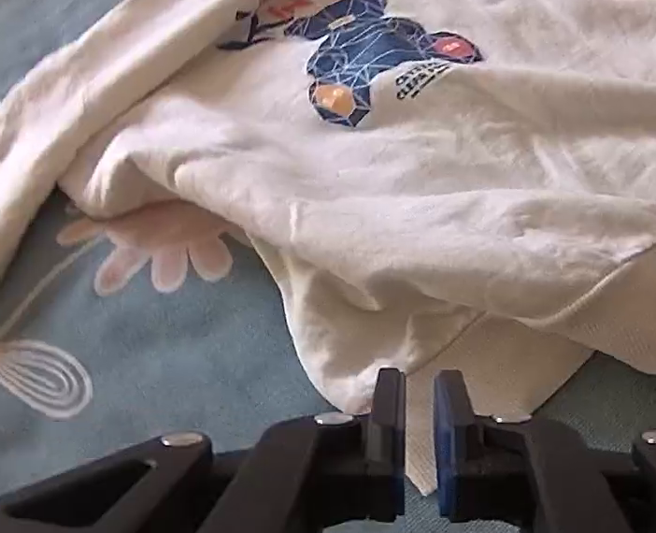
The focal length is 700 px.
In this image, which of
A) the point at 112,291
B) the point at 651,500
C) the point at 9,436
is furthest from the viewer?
the point at 112,291

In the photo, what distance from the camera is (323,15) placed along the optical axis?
16.79 inches

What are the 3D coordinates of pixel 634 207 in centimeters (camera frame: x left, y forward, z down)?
(-13.4, 28.4, -2.5)

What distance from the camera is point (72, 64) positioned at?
42.3 centimetres

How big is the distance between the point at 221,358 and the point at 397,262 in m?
0.094

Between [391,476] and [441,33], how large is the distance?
0.343 meters

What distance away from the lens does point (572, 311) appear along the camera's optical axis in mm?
252

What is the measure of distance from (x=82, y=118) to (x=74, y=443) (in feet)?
0.634

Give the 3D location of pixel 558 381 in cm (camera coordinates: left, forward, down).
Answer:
(-9.0, 26.3, 4.7)

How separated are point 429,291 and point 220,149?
0.435ft

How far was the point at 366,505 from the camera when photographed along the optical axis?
10.6 centimetres

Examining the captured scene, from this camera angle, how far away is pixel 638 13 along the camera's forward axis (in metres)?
0.365

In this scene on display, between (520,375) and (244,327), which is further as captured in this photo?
(244,327)

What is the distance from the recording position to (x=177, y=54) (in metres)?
0.413

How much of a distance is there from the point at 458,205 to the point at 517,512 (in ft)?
0.699

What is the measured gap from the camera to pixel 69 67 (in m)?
0.422

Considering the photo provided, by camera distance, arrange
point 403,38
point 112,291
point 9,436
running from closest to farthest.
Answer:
point 9,436
point 112,291
point 403,38

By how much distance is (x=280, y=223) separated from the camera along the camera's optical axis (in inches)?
11.50

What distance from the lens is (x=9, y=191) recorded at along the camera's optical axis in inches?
14.67

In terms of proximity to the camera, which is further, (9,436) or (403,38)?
(403,38)

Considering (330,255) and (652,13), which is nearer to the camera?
(330,255)

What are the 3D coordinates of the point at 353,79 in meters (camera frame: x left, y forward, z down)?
(-0.013, 0.374, -0.103)

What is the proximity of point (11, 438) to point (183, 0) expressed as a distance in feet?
1.016
